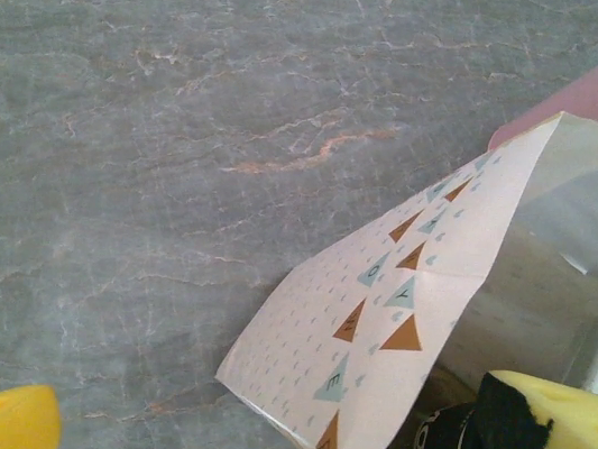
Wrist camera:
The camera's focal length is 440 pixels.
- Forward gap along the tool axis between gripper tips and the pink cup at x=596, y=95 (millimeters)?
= 273
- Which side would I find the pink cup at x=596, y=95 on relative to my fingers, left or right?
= right
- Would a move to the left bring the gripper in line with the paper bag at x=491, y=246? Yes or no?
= No
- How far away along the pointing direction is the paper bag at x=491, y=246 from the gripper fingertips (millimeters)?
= 27
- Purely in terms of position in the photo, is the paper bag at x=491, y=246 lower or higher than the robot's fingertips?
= Higher
